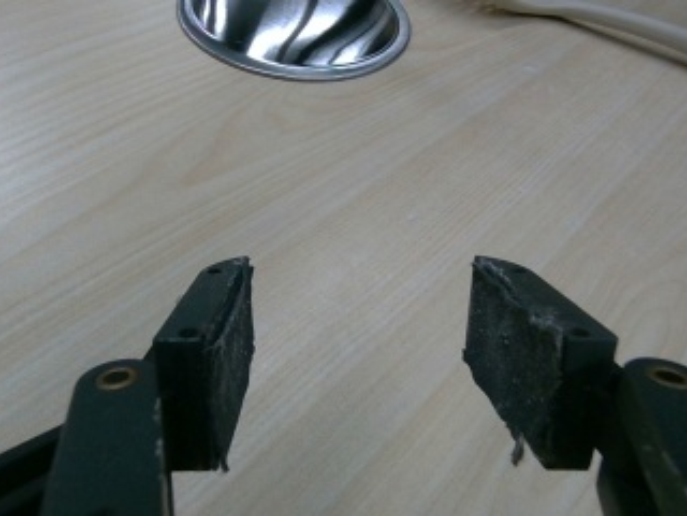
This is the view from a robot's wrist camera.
Need depth of pixel x=679, y=123 from the camera. Use cm. Round it. Number only. Answer: 31
Is it pixel x=155, y=278 or pixel x=608, y=385 that's closer to the camera? Answer: pixel x=608, y=385
What depth would a depth sensor at the camera report for pixel x=664, y=91 (cm)? Round it. Number only. Answer: 33
quick q: pixel x=578, y=321 under 3.5 centimetres from the cam? Answer: no
